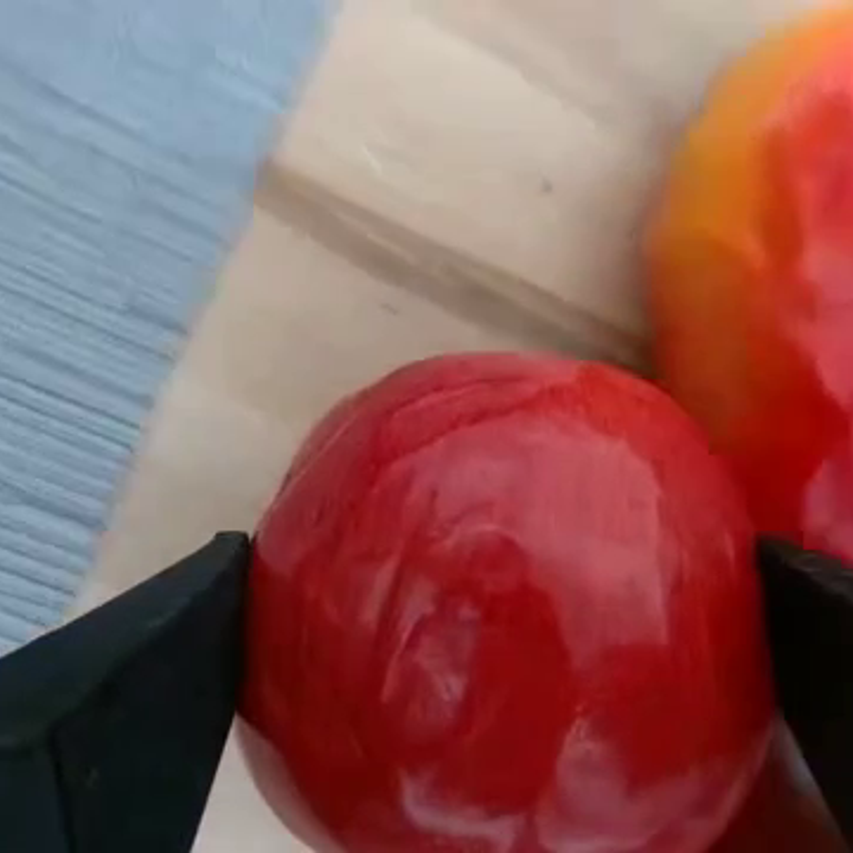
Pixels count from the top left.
1. Imagine the robot picked up the red apple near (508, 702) and placed it at the orange-yellow pepper. Would it have moved the object closer to the camera or farther from the camera?
Farther.
2. Compared to the orange-yellow pepper, does the red apple lie to the left or the right in this wrist-camera image?
Left.
3. Answer down or up: on screen, which way is the orange-yellow pepper from the red apple?
Up.
